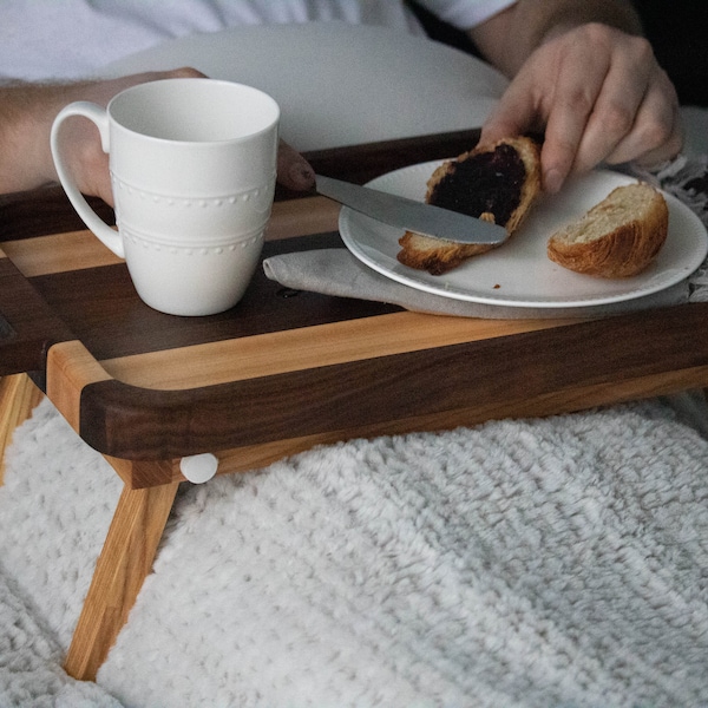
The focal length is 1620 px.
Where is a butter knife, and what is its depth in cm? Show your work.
Pixel: (410, 212)
Endpoints: (315, 187), (504, 238)
Size in the image = √((504 − 315)² + (238 − 187)²) = 196 px
Actual size ≈ 10.6 cm
Depth = focal length × actual size ÷ size in the image = 1620 × 10.6 ÷ 196 = 87.6 cm
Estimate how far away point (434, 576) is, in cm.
74.6
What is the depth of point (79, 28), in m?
1.084
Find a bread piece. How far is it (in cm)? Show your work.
Pixel: (479, 197)
Endpoints: (408, 266), (535, 143)
Size in the image = √((535 − 408)² + (266 − 143)²) = 177 px
Actual size ≈ 9.8 cm
Depth = focal length × actual size ÷ size in the image = 1620 × 9.8 ÷ 177 = 89.7 cm
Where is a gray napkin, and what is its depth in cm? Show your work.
Pixel: (387, 290)
Endpoints: (263, 269), (684, 301)
Size in the image = √((684 − 263)² + (301 − 269)²) = 422 px
Actual size ≈ 21.6 cm
Depth = focal length × actual size ÷ size in the image = 1620 × 21.6 ÷ 422 = 82.9 cm
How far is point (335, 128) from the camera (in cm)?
104.0
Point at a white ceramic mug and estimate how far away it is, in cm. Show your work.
Pixel: (183, 187)
Endpoints: (171, 80), (197, 314)
Size in the image = √((197 − 171)² + (314 − 80)²) = 235 px
Actual size ≈ 11.6 cm
Depth = focal length × actual size ÷ size in the image = 1620 × 11.6 ÷ 235 = 80.0 cm
